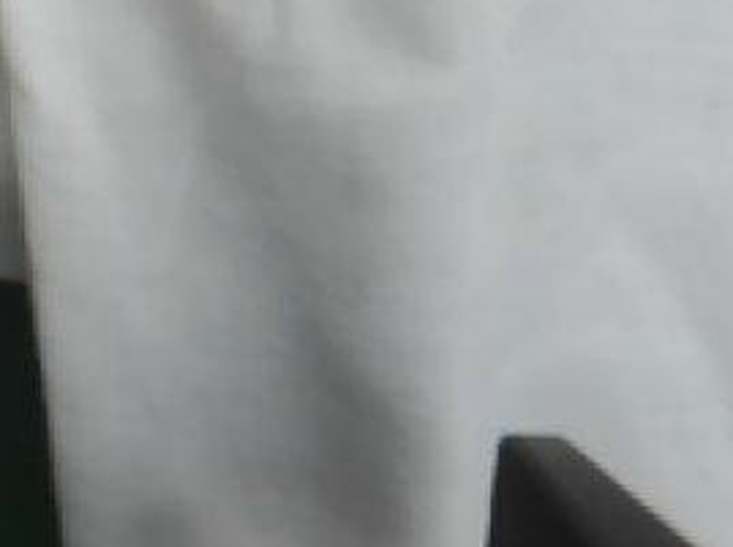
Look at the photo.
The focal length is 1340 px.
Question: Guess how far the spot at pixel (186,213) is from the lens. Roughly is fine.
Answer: ~135 mm.

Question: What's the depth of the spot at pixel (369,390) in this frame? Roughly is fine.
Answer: ~139 mm.

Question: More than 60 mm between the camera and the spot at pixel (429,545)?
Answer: Yes.

